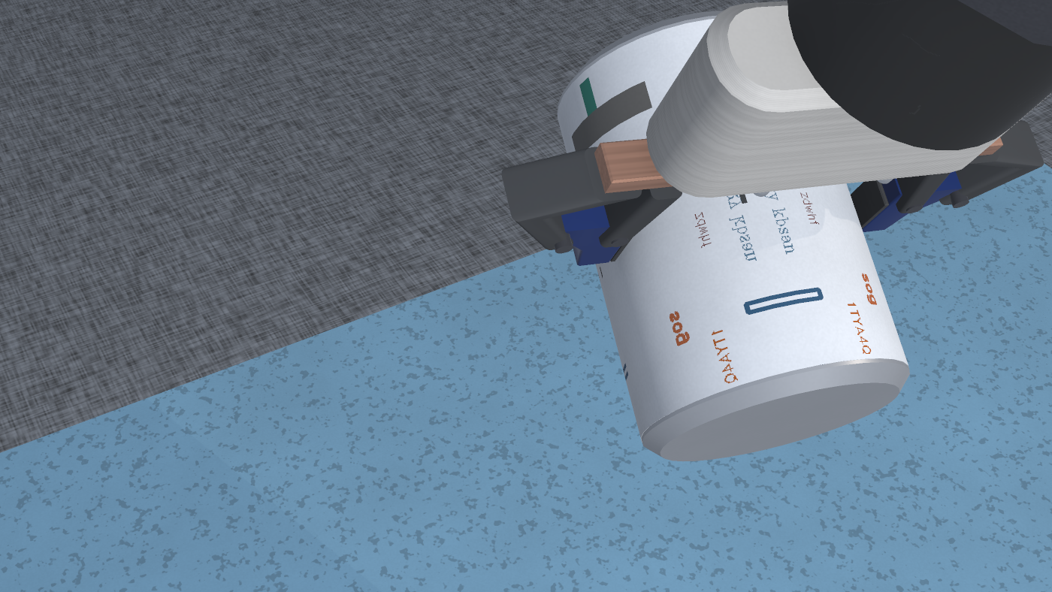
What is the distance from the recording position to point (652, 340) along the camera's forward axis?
0.323 meters

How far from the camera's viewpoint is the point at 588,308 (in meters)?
0.530

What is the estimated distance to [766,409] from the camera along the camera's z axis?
1.032 ft

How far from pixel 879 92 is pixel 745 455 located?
0.828ft

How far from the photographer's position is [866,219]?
35.0 centimetres

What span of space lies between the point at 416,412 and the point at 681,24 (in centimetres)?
20.7

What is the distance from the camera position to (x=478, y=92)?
82.16 inches

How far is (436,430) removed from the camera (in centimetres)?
47.7

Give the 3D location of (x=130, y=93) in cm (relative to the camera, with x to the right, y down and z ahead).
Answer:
(-65.6, -33.6, 206.2)

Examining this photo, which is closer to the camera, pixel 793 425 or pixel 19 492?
pixel 793 425

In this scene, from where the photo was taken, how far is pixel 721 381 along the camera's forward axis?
308mm

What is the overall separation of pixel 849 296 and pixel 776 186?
1.72 inches

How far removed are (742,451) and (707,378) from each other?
6.0 centimetres

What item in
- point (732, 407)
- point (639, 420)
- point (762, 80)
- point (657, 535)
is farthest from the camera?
point (657, 535)

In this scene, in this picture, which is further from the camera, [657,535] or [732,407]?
[657,535]

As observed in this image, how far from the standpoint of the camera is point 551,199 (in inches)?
11.44

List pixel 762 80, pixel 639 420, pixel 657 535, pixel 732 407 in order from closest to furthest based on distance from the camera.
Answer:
pixel 762 80 → pixel 732 407 → pixel 639 420 → pixel 657 535

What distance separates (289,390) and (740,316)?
236mm

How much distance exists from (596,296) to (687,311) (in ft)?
0.724

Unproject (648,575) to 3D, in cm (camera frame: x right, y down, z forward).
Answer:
(4.2, 9.7, 42.9)

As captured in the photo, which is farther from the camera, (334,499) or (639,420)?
(334,499)

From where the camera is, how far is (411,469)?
1.516 ft

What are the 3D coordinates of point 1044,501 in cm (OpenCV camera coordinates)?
(19.1, 7.5, 45.7)
